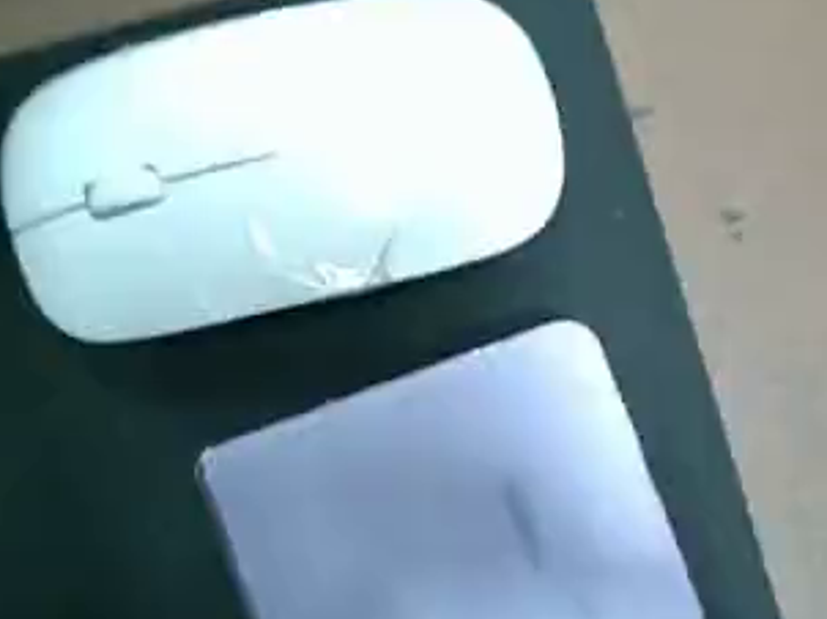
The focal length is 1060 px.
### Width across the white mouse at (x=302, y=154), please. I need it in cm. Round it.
6 cm

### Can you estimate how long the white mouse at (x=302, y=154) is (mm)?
111 mm

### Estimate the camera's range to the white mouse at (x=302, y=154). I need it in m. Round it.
0.20 m

